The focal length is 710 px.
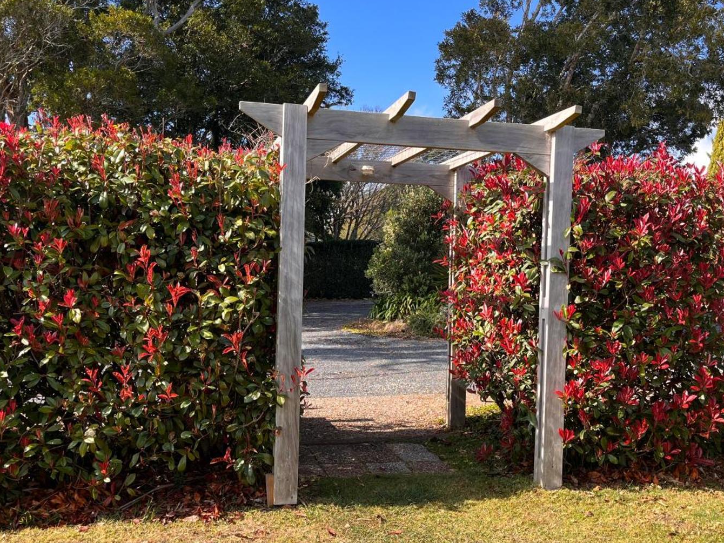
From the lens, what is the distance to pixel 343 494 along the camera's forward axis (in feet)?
14.3

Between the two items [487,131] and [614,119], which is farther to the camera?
[614,119]

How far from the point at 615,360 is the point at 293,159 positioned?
2373mm

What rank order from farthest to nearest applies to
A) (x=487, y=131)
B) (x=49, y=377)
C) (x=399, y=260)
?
(x=399, y=260) → (x=487, y=131) → (x=49, y=377)

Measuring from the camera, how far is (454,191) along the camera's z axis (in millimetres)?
5958

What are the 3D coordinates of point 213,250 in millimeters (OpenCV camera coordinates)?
(-837, -113, 4030)

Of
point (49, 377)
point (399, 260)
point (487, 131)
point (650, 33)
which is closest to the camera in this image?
point (49, 377)

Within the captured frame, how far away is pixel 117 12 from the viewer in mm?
16215

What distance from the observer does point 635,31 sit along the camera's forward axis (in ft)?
64.9

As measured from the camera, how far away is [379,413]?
7011mm

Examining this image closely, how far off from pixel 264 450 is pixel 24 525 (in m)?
1.32

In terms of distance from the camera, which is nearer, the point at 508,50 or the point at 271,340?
the point at 271,340

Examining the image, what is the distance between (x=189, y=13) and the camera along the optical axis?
19002 millimetres

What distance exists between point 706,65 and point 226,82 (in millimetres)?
12973

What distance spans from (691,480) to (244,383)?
301cm

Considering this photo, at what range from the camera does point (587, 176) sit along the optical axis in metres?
4.61

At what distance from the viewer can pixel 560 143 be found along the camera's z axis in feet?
14.6

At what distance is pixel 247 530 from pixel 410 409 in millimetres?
3566

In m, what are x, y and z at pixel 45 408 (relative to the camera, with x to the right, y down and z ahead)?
(-1.69, 0.73, 3.80)

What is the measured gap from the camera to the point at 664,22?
779 inches

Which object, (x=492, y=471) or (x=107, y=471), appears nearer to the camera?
(x=107, y=471)

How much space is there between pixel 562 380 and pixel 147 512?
2618mm

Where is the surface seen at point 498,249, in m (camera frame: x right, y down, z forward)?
(0.97, -0.15, 5.01)
